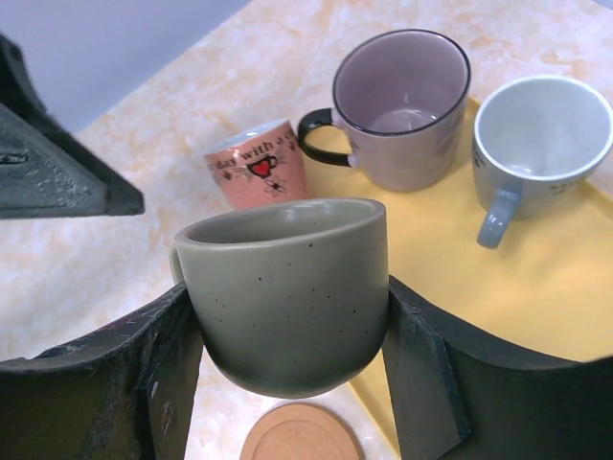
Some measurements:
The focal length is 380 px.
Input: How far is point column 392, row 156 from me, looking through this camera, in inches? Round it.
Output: 10 in
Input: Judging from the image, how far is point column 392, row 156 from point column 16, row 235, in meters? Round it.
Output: 0.44 m
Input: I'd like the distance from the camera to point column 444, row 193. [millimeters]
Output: 299 mm
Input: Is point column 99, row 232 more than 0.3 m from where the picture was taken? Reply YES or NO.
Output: YES
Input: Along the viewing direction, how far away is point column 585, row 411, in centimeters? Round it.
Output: 5 cm
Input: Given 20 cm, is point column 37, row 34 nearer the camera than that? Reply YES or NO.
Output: NO
